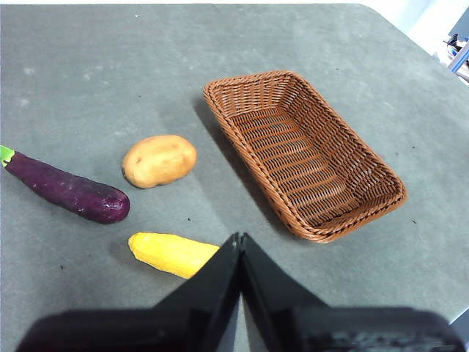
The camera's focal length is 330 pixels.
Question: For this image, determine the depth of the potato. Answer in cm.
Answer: 40.0 cm from the camera.

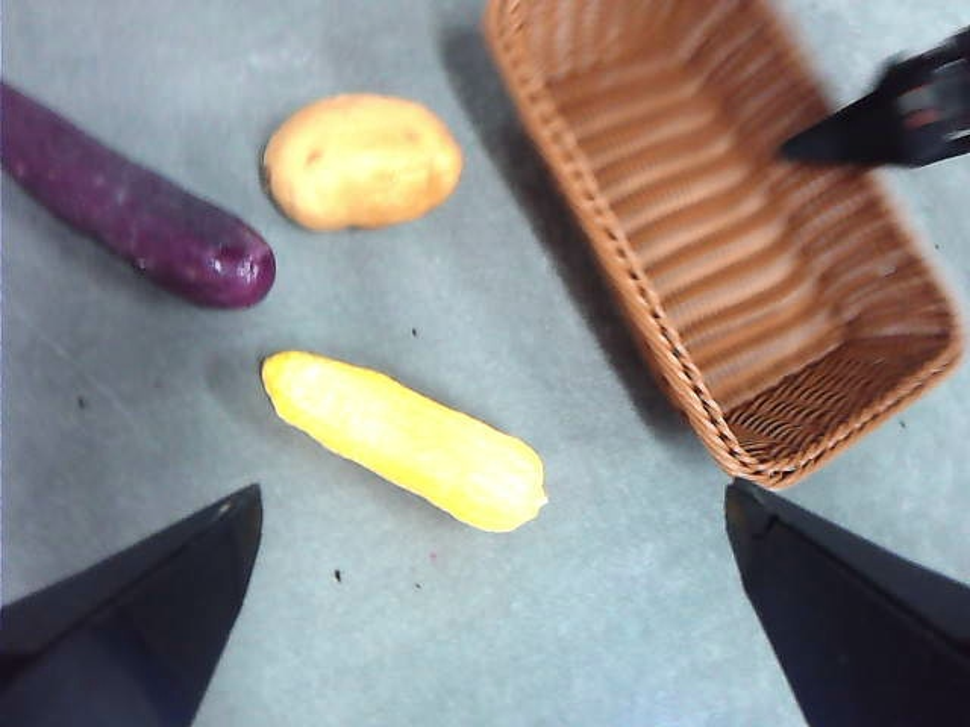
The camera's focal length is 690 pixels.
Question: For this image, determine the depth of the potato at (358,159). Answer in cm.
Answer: 30.9 cm from the camera.

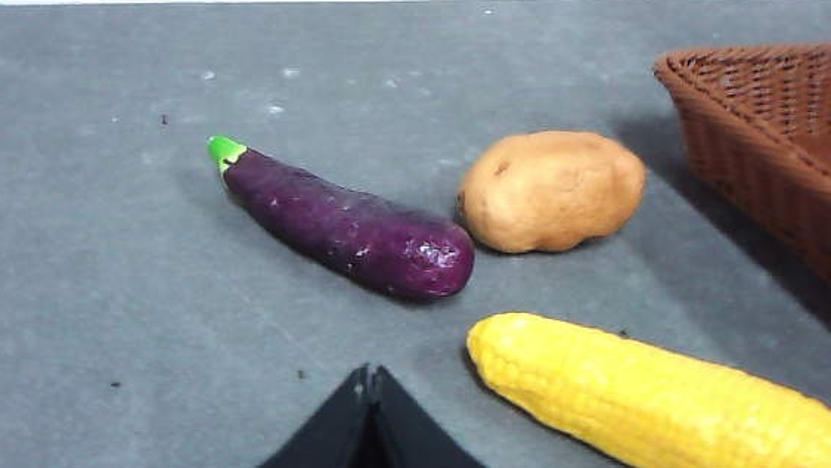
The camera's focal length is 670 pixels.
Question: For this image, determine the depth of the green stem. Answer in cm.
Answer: 36.5 cm from the camera.

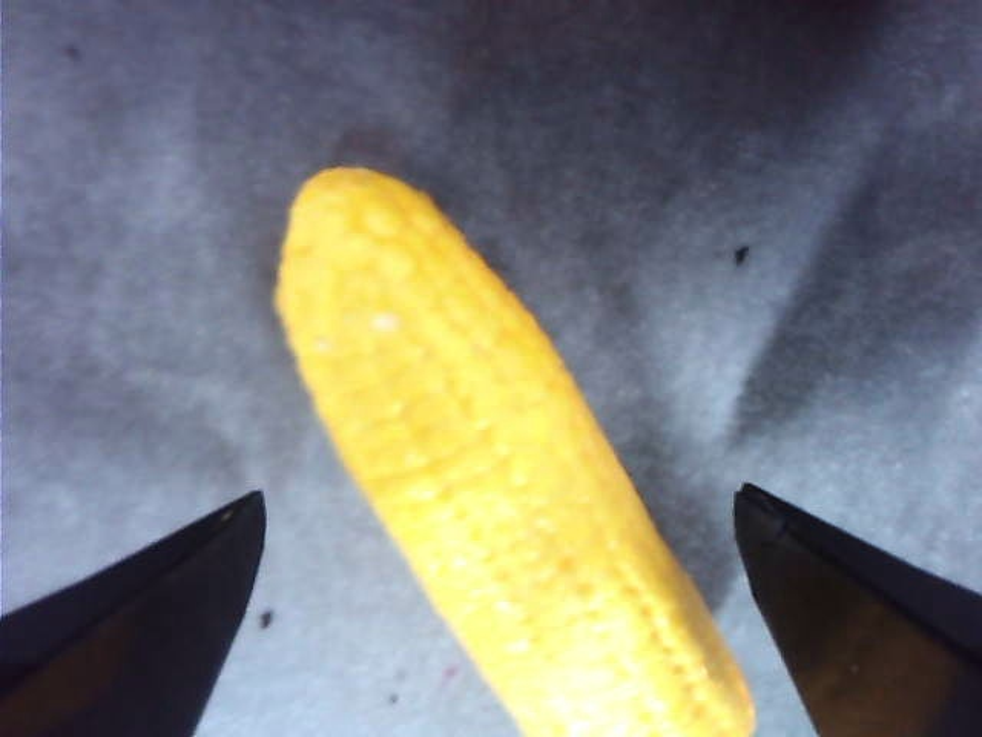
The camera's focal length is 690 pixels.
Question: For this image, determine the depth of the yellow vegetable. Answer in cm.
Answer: 10.3 cm from the camera.

